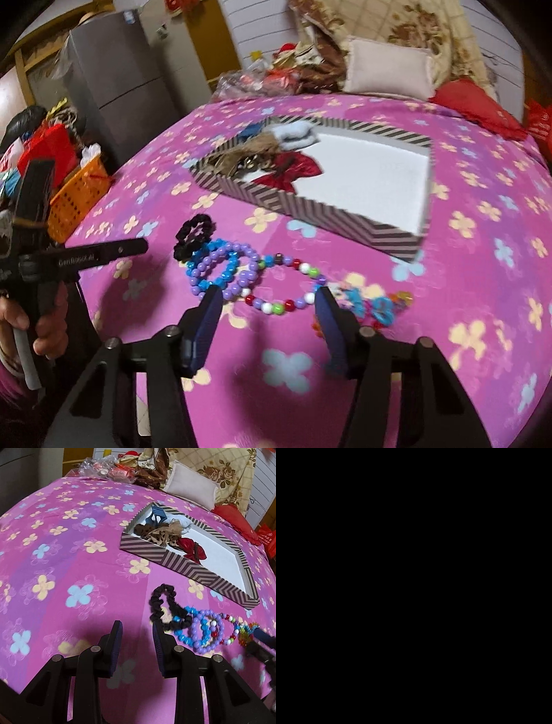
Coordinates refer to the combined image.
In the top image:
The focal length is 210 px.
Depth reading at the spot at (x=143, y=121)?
The spot at (x=143, y=121) sits about 1.093 m away.
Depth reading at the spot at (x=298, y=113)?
The spot at (x=298, y=113) sits about 0.502 m away.
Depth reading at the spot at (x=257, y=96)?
The spot at (x=257, y=96) sits about 0.803 m away.
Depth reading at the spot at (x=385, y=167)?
The spot at (x=385, y=167) sits about 0.255 m away.
